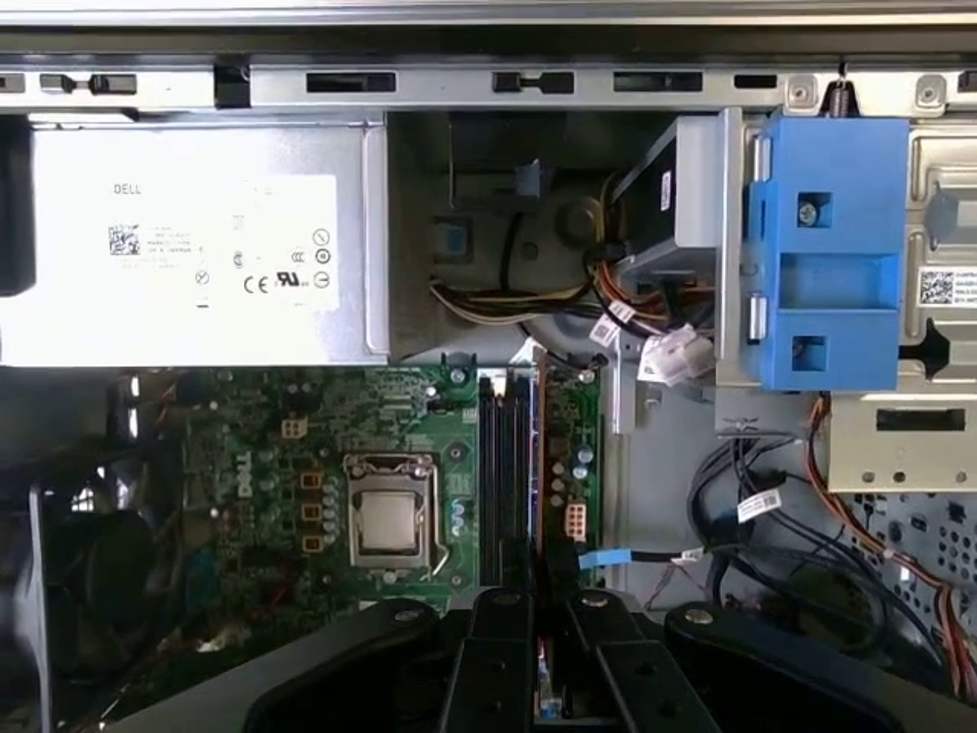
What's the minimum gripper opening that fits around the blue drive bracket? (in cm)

4.4 centimetres

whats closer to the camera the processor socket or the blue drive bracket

the blue drive bracket

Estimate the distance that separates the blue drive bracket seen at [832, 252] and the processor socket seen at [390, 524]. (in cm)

25.7 centimetres

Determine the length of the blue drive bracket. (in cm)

8.1 centimetres

